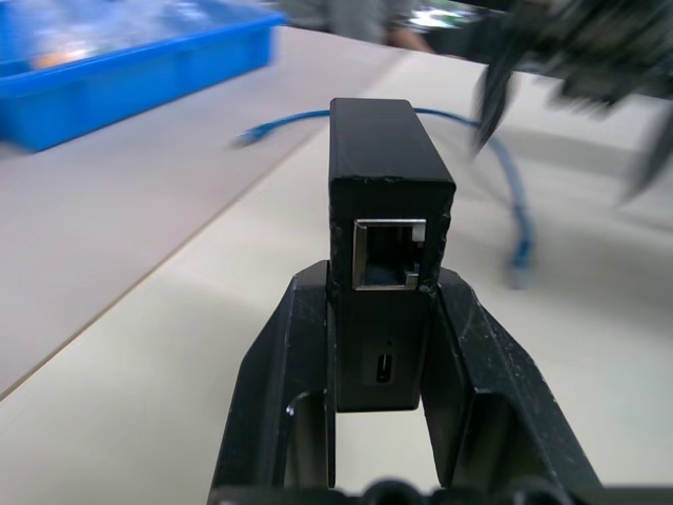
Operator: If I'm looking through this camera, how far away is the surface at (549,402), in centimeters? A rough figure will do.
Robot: 6
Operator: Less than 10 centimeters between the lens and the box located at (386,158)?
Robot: Yes
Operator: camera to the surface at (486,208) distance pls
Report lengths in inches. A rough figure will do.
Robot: 12
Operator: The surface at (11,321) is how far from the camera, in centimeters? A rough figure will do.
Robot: 20
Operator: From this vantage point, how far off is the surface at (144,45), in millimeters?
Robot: 356
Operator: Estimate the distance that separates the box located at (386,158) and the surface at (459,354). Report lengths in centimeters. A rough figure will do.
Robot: 4
